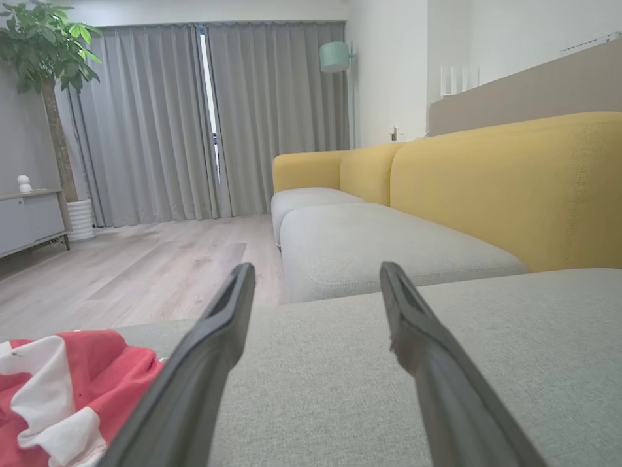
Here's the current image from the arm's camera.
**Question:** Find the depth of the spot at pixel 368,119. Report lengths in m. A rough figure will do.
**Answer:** It's 3.1 metres away.

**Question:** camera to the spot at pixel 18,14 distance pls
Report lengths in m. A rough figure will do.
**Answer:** Its depth is about 2.4 metres.

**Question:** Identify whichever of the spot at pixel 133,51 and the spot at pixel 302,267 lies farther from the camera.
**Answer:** The more distant is the spot at pixel 133,51.

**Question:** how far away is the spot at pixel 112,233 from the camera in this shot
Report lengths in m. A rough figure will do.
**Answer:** Somewhere near 3.2 metres.

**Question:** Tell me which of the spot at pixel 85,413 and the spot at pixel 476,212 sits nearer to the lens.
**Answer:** Should be the spot at pixel 85,413.

